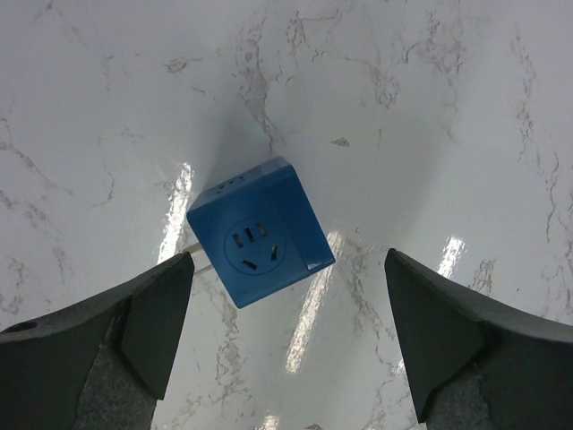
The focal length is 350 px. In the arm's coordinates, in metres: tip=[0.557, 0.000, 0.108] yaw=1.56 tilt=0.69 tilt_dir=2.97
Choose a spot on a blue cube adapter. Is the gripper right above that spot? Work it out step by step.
Blue cube adapter: at (255, 226)
Spot straight below the gripper: (280, 241)
Offset right in the image: about -0.012 m
Offset up in the image: about 0.009 m
Image right, in the arm's axes = (cos(yaw), sin(yaw)) = (cos(1.56), sin(1.56)) = (0.011, 1.000)
Image up, in the arm's axes = (-sin(yaw), cos(yaw)) = (-1.000, 0.011)
Move = offset right * image right + offset up * image up = -0.012 * (0.011, 1.000) + 0.009 * (-1.000, 0.011) = (-0.009, -0.012) m
Goal = tip + move = (0.557, 0.000) + (-0.009, -0.012) = (0.548, -0.012) m
Distance to move = sqrt((-0.009)^2 + (-0.012)^2) = 0.015 m
Lined up (within 0.02 m)? 0.015 < 0.02, so yes
